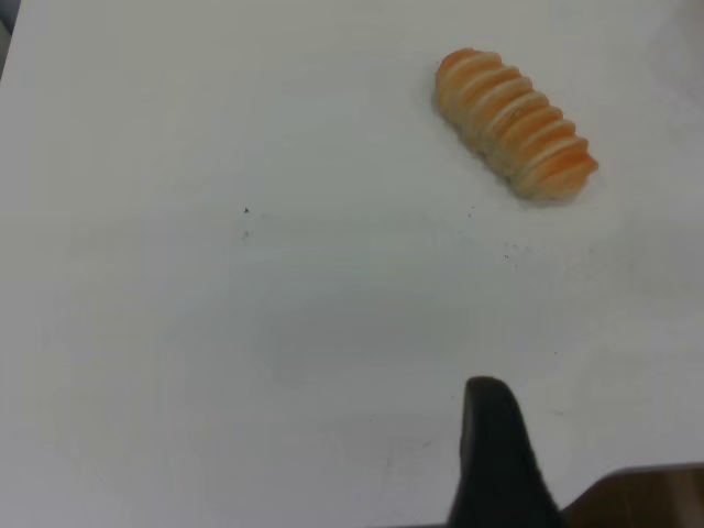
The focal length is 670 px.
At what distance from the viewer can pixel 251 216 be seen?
501 millimetres

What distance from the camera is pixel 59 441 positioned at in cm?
42.9

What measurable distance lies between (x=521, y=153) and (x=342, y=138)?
0.465ft

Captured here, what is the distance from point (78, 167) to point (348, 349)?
259 mm

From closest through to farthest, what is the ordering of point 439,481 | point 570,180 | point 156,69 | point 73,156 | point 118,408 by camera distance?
point 439,481
point 118,408
point 570,180
point 73,156
point 156,69

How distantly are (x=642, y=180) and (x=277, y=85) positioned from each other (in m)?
0.29

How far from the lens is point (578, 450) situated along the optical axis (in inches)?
16.39

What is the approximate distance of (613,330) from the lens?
1.479 ft

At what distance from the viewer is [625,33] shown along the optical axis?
0.57m

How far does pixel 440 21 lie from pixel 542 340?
0.980ft

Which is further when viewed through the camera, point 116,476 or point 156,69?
point 156,69

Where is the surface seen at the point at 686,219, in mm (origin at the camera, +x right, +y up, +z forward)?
(235, 38, 488)

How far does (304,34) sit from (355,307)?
26.1cm

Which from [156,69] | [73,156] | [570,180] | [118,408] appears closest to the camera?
[118,408]

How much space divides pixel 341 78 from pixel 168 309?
0.24m

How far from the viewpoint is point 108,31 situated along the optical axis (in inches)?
23.20

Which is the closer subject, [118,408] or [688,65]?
[118,408]

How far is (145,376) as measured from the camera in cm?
44.7

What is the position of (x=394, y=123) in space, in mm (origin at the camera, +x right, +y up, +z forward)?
(28, 118, 536)

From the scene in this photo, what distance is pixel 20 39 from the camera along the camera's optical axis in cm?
58.9

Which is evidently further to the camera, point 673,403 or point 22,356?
point 22,356

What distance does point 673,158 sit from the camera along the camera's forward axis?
0.51m

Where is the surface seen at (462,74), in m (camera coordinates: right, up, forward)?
(0.077, 0.149, 0.509)
